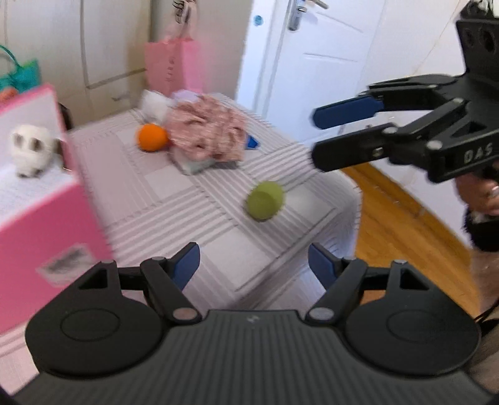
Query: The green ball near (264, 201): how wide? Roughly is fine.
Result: 5cm
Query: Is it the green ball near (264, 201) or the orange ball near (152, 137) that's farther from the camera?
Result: The orange ball
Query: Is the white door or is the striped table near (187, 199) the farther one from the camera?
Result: The white door
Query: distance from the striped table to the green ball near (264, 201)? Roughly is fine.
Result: 9cm
